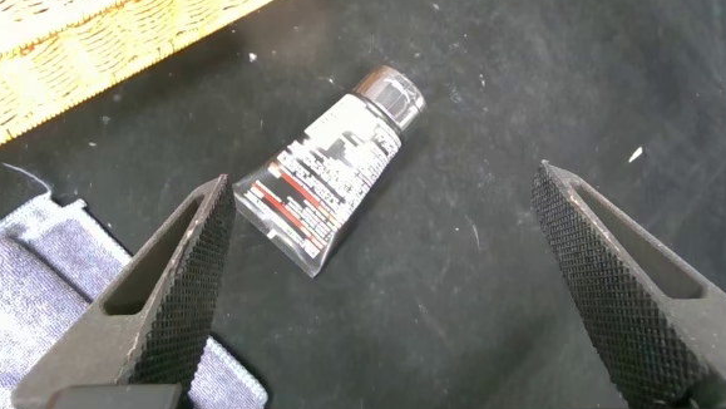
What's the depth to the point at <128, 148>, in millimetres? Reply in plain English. From the viewpoint of this photo, the point at <128, 148> is 241 millimetres away.
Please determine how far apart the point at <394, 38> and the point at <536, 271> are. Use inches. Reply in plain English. Measured in 3D, the distance from the point at <394, 38> to the point at <536, 271> is 7.9 inches.
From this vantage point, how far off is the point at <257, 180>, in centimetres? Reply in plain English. Relative to the camera, the point at <257, 180> sits at a depth of 24.7 centimetres.
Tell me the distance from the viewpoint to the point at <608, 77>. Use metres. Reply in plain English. Relative to the camera, the point at <608, 77> sits at a depth of 0.356 metres.
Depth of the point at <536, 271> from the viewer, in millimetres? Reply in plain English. The point at <536, 271> sits 289 millimetres from the camera.
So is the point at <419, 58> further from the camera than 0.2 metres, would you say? yep
